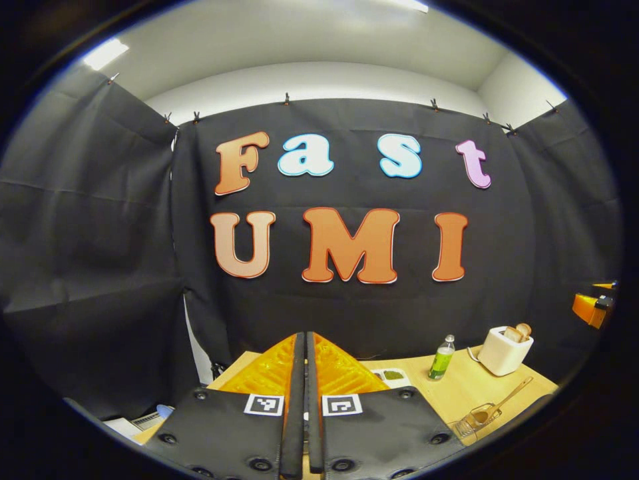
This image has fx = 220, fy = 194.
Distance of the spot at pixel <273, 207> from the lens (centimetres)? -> 87.3 cm or so.
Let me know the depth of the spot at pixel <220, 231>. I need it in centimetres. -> 92.9 cm or so.
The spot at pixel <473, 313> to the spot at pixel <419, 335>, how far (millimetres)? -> It's about 289 mm.
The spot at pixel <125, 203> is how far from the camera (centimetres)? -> Maybe 60.2 cm.
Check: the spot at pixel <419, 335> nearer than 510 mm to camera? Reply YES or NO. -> NO
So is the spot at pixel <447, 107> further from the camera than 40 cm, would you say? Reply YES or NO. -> YES
